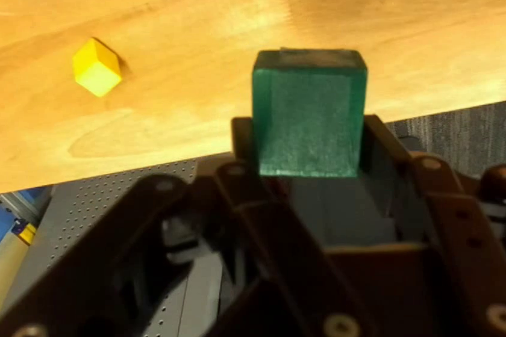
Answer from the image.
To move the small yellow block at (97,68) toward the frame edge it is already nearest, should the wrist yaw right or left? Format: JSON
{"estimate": "right"}

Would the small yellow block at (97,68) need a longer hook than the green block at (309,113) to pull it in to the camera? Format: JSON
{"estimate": "yes"}

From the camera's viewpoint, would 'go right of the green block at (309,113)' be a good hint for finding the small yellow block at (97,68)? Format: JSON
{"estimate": "no"}

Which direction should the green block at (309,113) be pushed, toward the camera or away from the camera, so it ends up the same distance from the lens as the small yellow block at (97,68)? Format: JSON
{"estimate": "away from the camera"}

